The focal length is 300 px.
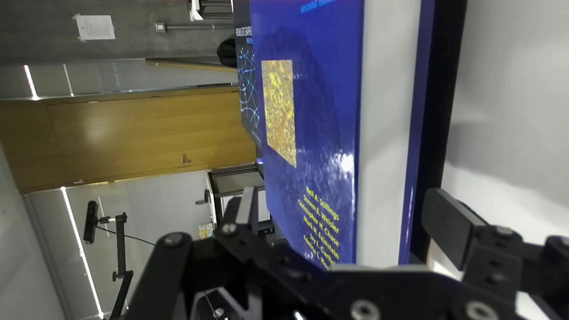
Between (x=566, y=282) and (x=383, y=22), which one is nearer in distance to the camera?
(x=566, y=282)

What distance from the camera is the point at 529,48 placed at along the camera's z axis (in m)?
0.130

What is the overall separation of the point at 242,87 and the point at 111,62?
11.602 ft

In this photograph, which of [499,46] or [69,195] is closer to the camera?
[499,46]

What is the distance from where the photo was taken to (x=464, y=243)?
0.120 metres

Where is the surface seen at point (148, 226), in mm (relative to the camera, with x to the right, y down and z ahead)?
(-1802, 914, 4180)

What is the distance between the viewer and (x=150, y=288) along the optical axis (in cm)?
8.4

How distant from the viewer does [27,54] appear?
9.401 ft

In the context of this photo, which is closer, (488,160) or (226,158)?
(488,160)

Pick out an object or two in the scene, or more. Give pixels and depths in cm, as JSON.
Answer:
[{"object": "gold picture panel", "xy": [280, 109], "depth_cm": 23.2}]

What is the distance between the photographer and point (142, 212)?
13.447 ft

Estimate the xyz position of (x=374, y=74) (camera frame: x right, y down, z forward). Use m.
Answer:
(0.041, -0.037, 0.131)

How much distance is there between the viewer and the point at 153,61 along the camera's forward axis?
3322 millimetres

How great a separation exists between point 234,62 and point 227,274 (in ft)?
10.906

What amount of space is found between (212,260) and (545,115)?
5.77 inches

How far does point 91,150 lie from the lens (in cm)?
357.5

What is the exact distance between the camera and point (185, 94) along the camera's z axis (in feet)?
12.031

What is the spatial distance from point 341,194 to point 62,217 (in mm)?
4651
